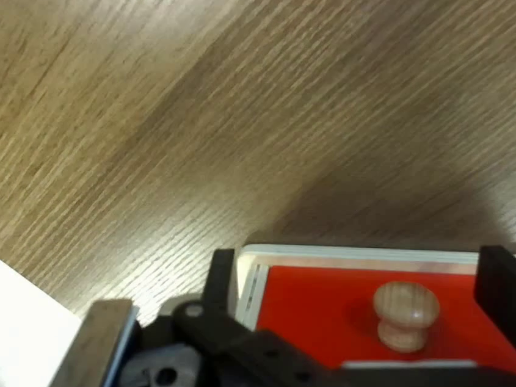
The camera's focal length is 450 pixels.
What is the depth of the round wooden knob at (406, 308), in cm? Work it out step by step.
Real span: about 2.4 cm
Opposite edges: (406, 282), (406, 351)
Span in pixels = 351 - 282 = 69 px
Distance from the camera = focal length * real span / span in pixels = 450 * 2.4 / 69 = 15.7 cm
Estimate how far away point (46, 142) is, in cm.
21.2
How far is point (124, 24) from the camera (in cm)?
18.2
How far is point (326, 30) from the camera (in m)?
0.172
